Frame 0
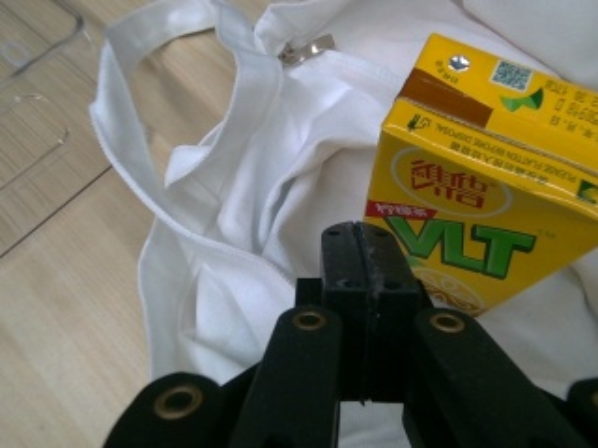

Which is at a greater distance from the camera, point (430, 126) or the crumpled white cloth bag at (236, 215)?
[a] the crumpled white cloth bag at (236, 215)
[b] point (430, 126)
[a] the crumpled white cloth bag at (236, 215)

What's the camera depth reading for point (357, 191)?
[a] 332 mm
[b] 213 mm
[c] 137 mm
[b] 213 mm

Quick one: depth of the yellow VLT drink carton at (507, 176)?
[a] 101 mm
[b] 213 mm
[a] 101 mm

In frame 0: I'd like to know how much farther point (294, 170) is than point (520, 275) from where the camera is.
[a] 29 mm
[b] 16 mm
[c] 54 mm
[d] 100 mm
[c] 54 mm

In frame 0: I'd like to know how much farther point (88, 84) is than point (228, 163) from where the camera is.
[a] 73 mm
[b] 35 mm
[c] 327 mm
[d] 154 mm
[a] 73 mm

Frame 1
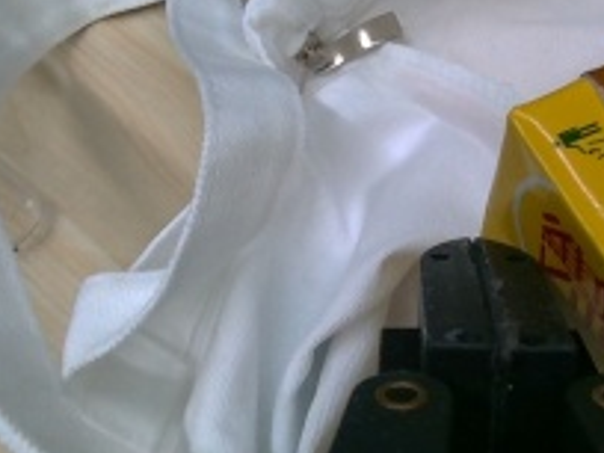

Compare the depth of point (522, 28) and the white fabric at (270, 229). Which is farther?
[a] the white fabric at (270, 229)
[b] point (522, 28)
[b] point (522, 28)

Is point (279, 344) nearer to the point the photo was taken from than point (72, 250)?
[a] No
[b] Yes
[b] Yes

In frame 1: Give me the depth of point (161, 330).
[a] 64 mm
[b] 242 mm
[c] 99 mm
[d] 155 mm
[d] 155 mm

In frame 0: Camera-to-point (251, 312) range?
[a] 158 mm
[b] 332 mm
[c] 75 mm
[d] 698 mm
[a] 158 mm

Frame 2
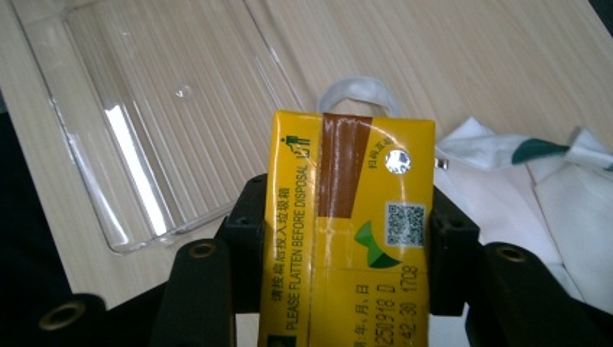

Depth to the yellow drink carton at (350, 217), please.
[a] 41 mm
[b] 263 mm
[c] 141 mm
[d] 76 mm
[d] 76 mm

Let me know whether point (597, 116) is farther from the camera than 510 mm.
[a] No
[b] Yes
[a] No

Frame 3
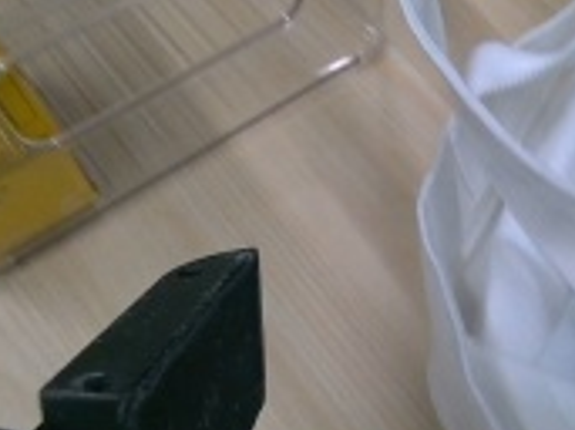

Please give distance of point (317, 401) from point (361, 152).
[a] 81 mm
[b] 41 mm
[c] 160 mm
[a] 81 mm

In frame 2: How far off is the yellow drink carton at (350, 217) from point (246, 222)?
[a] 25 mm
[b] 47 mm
[a] 25 mm

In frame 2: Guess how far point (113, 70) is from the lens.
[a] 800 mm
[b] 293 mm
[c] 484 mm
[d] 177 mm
[b] 293 mm

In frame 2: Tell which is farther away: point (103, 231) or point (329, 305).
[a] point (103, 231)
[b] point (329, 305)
[a] point (103, 231)

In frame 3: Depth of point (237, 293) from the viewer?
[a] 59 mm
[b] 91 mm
[b] 91 mm

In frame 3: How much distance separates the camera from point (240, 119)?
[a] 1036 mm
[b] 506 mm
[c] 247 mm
[c] 247 mm

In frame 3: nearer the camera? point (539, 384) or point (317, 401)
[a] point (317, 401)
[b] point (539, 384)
[b] point (539, 384)

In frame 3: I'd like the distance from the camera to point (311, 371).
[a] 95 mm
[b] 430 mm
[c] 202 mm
[c] 202 mm

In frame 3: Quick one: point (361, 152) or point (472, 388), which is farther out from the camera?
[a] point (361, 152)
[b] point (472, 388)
[a] point (361, 152)

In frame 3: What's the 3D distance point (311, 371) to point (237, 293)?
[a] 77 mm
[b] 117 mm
[b] 117 mm

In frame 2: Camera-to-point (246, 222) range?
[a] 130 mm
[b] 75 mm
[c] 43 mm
[b] 75 mm

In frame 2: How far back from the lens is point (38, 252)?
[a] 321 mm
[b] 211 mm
[a] 321 mm

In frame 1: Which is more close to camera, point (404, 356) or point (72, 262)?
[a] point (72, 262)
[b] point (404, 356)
[b] point (404, 356)

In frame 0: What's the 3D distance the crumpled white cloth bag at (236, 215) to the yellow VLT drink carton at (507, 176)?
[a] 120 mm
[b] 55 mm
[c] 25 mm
[a] 120 mm

